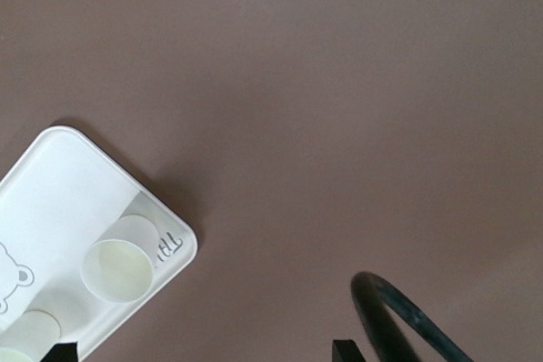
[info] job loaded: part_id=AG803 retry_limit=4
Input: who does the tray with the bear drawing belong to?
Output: can't tell from the photo
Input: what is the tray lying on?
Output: a plain brown surface
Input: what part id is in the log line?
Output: AG803
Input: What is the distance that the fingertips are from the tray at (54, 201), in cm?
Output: 38.9 cm, roughly.
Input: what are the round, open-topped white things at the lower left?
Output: cups
